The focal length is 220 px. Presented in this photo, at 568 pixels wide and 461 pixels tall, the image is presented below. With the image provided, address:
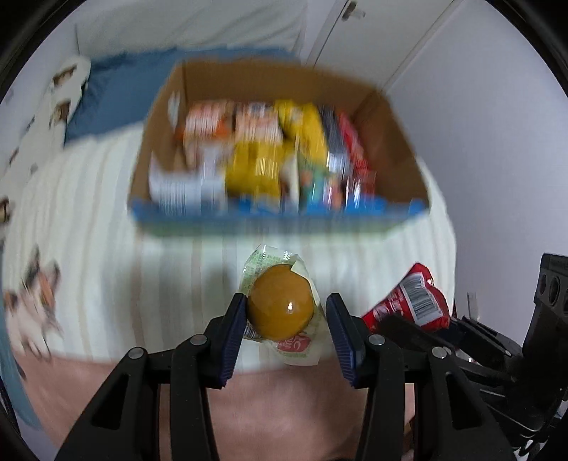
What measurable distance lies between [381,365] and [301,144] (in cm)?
31.5

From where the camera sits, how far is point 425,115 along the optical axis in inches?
56.77

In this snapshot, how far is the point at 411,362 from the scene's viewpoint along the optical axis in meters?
0.063

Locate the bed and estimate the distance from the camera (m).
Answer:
[106, 213], 0.232 m

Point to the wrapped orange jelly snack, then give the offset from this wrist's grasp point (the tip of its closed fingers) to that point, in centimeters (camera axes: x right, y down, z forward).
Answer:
(280, 307), offset (-0.3, -0.2, -2.9)

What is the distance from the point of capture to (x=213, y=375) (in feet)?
0.201

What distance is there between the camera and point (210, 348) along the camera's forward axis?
7.2cm

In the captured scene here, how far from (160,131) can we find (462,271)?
2058mm

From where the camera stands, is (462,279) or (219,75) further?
(462,279)

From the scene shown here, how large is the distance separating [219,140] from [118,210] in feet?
0.593

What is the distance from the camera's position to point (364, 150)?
0.366 metres

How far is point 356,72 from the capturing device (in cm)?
149.1

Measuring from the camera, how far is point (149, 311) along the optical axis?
0.226m

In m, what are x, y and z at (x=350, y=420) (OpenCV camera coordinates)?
(0.109, 0.313, 0.265)

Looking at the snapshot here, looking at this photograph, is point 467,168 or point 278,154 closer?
point 278,154

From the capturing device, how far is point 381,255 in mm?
336

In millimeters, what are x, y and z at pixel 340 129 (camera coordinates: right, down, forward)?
(100, -202, 360)

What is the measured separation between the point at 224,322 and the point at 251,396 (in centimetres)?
23.5

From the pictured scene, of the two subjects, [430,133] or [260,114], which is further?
[430,133]

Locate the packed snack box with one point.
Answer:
(278,214)
